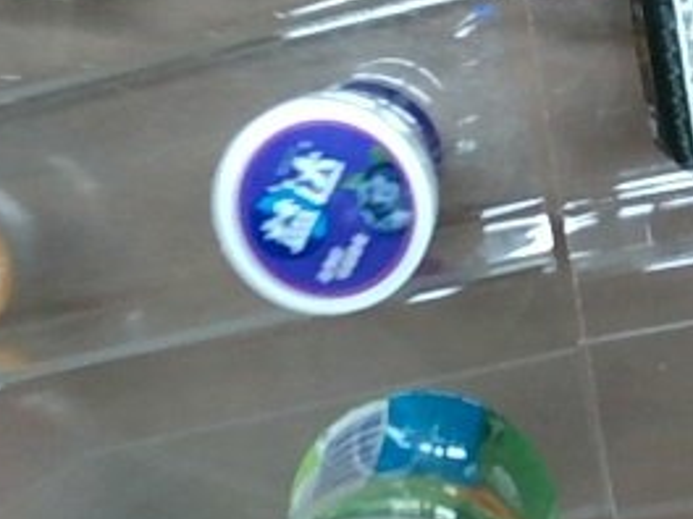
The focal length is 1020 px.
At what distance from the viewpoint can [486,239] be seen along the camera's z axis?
41.6 centimetres

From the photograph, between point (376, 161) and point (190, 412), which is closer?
point (376, 161)

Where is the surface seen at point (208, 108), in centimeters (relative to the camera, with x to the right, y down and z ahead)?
(-5.5, -6.2, 42.5)

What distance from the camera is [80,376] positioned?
45.7 centimetres

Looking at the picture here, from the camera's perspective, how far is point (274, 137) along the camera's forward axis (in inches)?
9.94

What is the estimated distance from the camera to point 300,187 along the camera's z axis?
25.3cm

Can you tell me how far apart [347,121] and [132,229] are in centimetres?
21.4

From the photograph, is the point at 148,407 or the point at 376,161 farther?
the point at 148,407

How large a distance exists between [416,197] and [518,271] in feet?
0.583

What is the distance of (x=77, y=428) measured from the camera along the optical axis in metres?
0.466

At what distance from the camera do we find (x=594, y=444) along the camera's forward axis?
16.94 inches

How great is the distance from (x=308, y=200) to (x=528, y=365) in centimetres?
20.3

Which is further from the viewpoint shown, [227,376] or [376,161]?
[227,376]

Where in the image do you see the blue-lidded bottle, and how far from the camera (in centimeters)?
(326, 195), 25.3 centimeters

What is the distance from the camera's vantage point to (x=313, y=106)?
25.0 cm

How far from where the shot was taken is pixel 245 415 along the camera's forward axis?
0.452 m

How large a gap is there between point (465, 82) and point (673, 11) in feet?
0.498

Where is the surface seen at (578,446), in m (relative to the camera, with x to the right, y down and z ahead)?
(0.101, 0.082, 0.432)
